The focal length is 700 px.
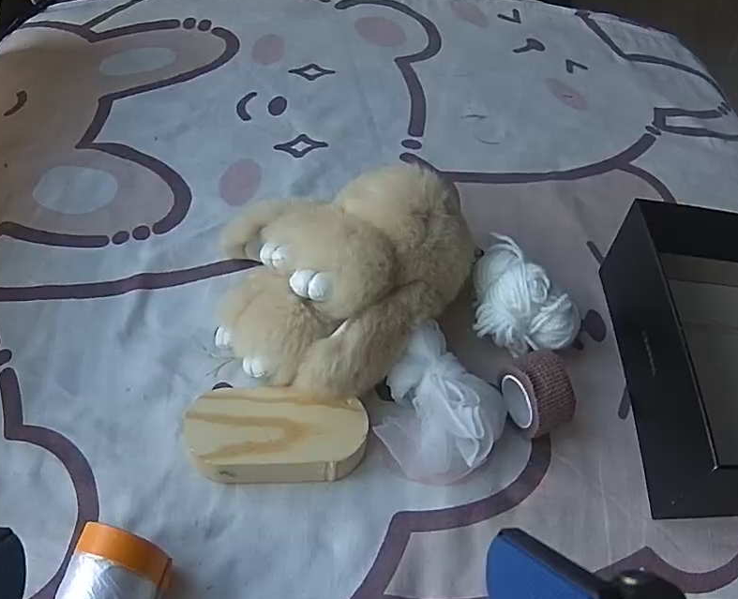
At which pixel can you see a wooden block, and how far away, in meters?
[277, 439], 0.339 meters

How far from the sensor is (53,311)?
40.1cm

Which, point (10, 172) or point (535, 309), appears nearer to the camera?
point (535, 309)

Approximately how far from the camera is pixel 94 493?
33.2 cm

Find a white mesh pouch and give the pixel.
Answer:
(445, 415)

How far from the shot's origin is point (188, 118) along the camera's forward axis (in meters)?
0.519

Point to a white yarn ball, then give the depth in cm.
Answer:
(525, 298), 38.1 cm

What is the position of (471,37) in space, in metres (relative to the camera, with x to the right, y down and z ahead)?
(0.102, -0.248, 0.629)

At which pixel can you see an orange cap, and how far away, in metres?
(123,549), 0.282 metres

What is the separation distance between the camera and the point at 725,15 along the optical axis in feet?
3.936

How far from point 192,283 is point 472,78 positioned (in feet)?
1.042

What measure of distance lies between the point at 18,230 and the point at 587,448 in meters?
0.396

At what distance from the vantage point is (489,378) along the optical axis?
1.309ft

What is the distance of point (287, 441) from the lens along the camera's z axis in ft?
1.111

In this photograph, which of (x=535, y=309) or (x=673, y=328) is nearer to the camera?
(x=673, y=328)

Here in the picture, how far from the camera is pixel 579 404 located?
0.395m

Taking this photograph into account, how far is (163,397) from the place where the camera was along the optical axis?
0.370 metres

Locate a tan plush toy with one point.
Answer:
(352, 279)

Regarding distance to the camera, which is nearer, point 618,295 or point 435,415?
point 435,415

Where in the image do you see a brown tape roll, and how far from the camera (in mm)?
(544,406), 351 mm

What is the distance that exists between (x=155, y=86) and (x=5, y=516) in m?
0.372

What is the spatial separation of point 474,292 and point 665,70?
41.4 centimetres

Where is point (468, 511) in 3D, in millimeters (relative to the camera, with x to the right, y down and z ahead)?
(53, 108, 348)
